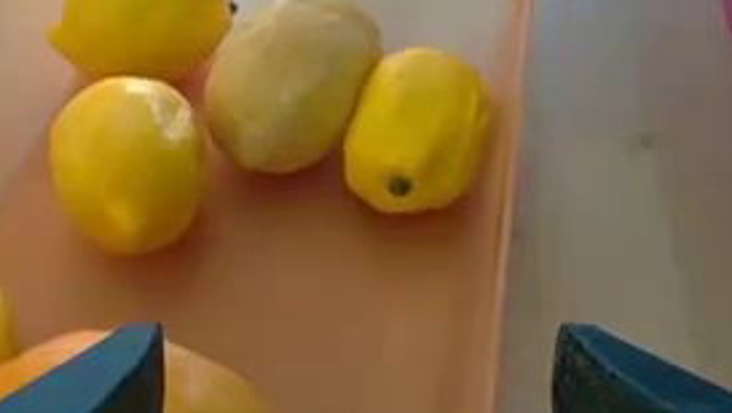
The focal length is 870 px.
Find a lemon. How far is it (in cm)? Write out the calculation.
Location: (124, 132)
Opposite edges: (127, 79), (127, 253)
Size in the image = 253 - 79 = 174 px
Actual size ~ 5.7 cm
Distance = focal length * actual size / size in the image = 870 * 5.7 / 174 = 28.5 cm
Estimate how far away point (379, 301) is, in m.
0.277
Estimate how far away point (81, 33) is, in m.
0.325
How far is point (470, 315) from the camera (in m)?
0.271
